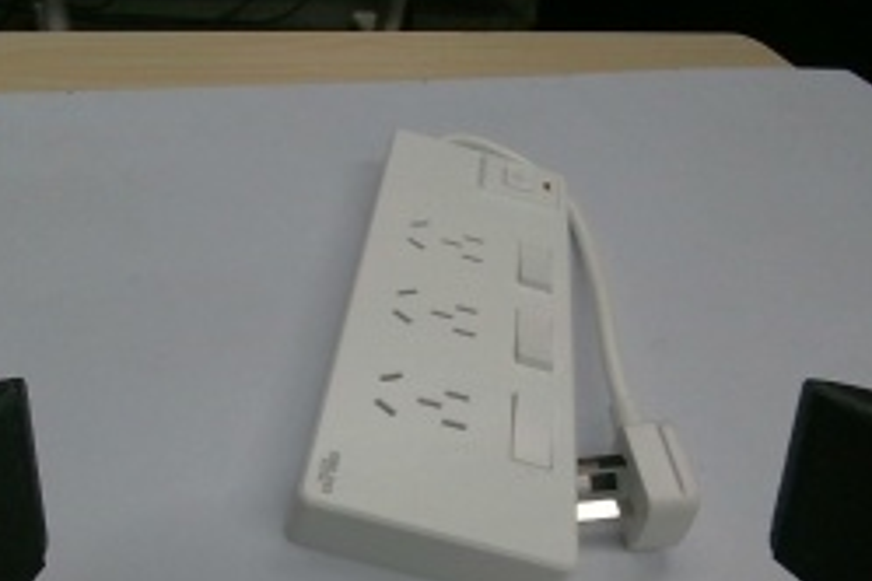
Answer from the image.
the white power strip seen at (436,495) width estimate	8.3 cm.
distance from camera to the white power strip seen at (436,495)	22.9 cm.
